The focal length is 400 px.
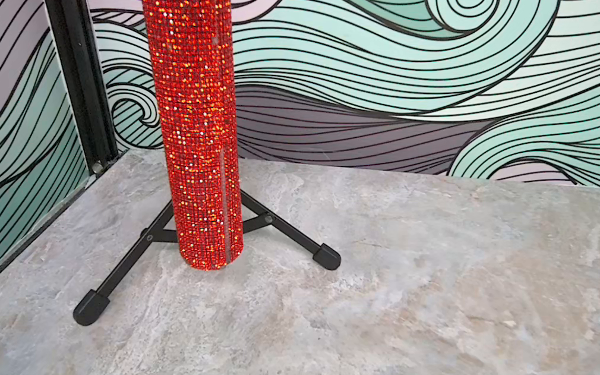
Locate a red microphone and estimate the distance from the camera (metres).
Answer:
[196,109], 0.217 metres

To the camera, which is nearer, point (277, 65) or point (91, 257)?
point (91, 257)

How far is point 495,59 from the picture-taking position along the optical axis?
0.435 m

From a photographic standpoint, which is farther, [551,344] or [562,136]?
[562,136]

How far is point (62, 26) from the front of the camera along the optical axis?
45.0 centimetres

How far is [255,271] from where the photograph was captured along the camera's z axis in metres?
0.317

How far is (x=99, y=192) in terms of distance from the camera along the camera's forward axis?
419 millimetres

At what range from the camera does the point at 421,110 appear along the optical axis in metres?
0.464

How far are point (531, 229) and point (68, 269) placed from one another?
1.352ft

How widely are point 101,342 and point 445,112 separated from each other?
0.401m

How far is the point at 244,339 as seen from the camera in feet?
0.866

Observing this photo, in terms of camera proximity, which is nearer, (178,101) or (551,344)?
(178,101)

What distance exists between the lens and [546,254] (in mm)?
347

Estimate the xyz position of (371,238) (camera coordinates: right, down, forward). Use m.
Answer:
(0.065, 0.044, 0.358)

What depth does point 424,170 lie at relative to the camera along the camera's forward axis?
492mm

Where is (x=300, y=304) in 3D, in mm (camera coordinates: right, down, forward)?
(1, 80, 290)

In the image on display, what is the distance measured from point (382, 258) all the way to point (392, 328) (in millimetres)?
69

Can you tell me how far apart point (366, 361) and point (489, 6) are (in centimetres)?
35.8
